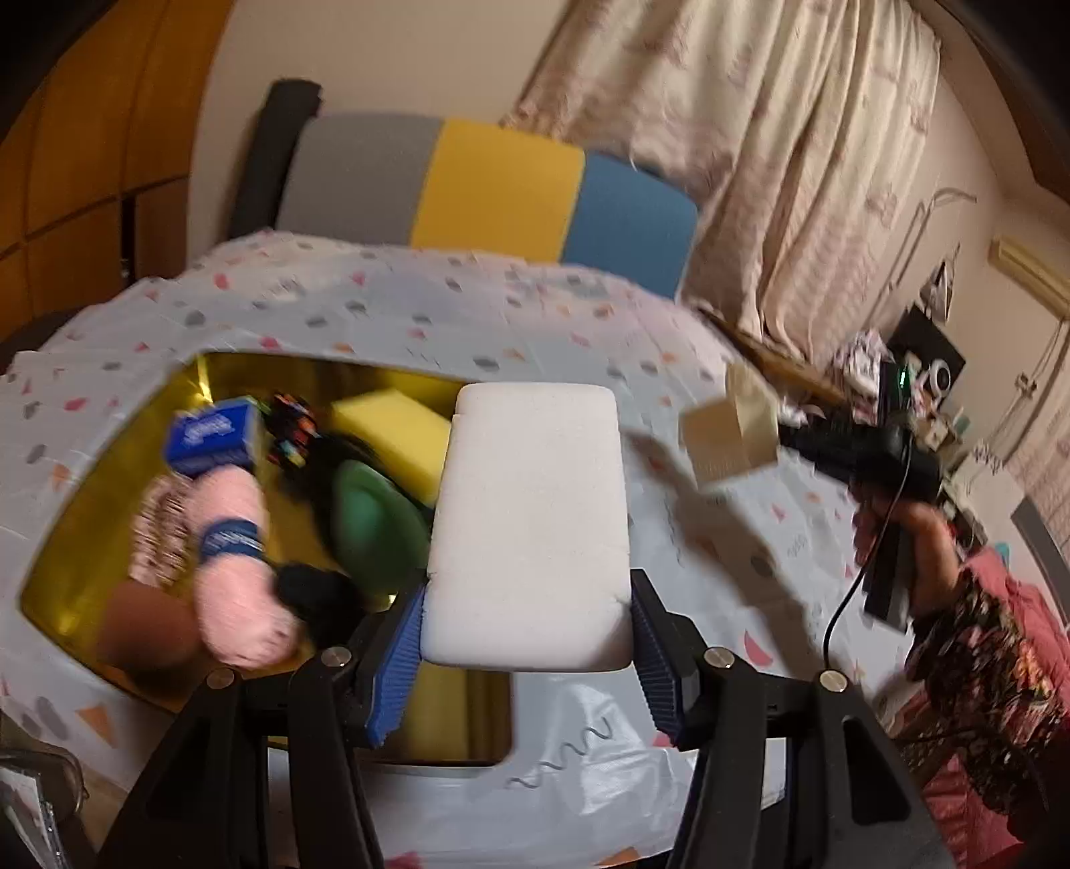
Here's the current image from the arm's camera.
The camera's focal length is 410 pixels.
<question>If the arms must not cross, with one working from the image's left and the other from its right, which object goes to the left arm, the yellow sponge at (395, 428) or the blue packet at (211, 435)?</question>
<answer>The blue packet.</answer>
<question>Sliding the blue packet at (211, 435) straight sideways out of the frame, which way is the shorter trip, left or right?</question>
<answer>Left.</answer>
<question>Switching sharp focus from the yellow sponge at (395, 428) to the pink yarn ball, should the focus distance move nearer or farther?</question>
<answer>Nearer.</answer>
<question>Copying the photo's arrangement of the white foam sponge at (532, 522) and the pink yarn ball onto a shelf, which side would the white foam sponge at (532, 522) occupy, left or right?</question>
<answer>Right.</answer>
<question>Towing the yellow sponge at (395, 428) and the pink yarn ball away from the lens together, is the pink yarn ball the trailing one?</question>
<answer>Yes.</answer>
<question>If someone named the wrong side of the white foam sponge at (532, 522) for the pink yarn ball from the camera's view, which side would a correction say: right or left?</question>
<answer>Left.</answer>
